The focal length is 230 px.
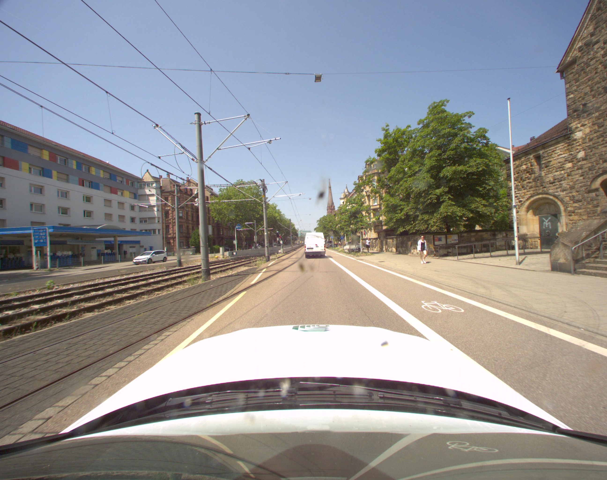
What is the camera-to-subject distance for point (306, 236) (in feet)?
70.6

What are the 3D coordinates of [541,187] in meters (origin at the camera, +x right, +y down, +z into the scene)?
(15.25, -3.28, 14.84)

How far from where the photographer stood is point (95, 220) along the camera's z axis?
4344cm

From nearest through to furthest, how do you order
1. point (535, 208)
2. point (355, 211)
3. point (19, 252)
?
point (535, 208)
point (355, 211)
point (19, 252)

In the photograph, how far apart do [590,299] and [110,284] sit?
18.1 meters

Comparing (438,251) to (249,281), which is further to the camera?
(438,251)

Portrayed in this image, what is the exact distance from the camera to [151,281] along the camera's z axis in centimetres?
1214

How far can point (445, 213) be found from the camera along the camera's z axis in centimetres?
1477

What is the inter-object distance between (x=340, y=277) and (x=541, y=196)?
51.1 feet

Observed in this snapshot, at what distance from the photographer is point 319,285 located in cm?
800

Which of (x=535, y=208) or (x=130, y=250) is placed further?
(x=130, y=250)

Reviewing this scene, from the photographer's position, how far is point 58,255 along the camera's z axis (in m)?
30.5

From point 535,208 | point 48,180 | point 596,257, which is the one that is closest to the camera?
point 596,257

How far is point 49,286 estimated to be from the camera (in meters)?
10.8

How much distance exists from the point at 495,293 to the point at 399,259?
12053 mm

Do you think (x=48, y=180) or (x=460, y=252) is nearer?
(x=460, y=252)

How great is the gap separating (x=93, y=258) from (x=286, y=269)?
49100mm

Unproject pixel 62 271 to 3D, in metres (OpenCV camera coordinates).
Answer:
(-25.24, 3.36, 23.38)

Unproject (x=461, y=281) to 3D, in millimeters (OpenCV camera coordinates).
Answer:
(5316, 1461, 7845)

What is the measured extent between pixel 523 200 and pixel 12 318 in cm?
2544

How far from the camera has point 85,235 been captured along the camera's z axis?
3640cm

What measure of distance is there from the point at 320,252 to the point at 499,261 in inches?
509

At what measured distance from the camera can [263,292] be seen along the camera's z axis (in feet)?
22.9
